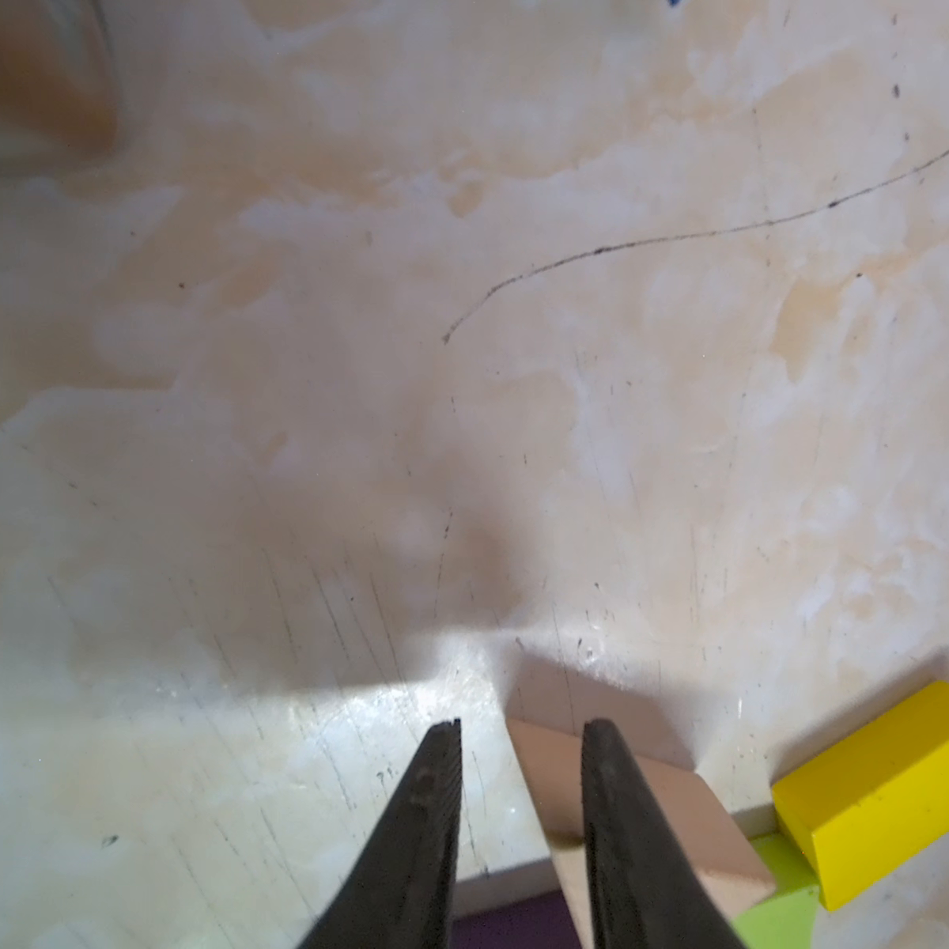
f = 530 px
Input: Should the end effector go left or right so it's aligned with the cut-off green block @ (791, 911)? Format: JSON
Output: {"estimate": "right"}
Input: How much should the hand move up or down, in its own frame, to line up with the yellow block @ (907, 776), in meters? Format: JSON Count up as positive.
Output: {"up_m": -0.043}
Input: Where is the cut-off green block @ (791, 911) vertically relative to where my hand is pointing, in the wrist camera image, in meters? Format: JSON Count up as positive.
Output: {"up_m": -0.070}
